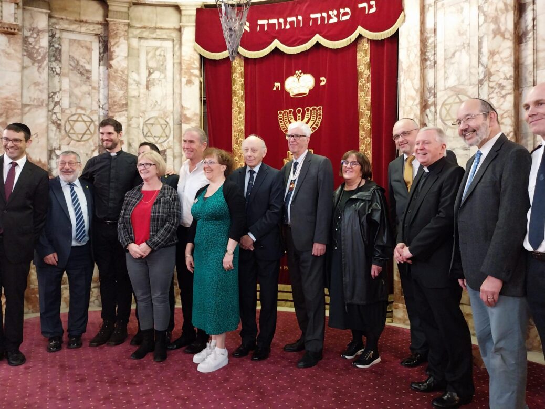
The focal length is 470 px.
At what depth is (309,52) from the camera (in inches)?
217

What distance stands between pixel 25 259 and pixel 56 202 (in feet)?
1.88

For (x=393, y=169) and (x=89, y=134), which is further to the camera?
(x=89, y=134)

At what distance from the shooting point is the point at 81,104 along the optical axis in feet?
18.2

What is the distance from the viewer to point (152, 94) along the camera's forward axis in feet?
19.1

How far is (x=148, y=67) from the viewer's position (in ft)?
19.1

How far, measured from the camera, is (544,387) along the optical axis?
3102 millimetres

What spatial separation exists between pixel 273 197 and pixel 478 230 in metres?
1.58

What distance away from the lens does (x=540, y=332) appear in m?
2.11

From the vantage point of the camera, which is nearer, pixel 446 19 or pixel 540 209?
pixel 540 209

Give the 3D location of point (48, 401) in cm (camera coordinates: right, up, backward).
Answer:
(-136, -120, -284)

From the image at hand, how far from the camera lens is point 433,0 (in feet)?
15.4

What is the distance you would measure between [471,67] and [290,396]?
11.1 ft

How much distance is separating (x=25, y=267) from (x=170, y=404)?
164 centimetres

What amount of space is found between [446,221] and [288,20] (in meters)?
3.74

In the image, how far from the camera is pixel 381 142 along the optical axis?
17.0 ft

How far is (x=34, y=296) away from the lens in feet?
16.6

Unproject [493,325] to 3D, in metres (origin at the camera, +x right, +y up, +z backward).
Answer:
(1.09, -0.60, -2.31)

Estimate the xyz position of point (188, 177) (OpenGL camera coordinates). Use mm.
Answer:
(-693, 225, -3840)

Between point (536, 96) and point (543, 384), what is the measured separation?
2.11 m

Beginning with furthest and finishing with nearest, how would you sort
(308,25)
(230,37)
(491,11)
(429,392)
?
1. (308,25)
2. (491,11)
3. (230,37)
4. (429,392)

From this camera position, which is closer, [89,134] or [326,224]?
[326,224]

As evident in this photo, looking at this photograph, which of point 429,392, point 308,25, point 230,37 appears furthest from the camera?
point 308,25
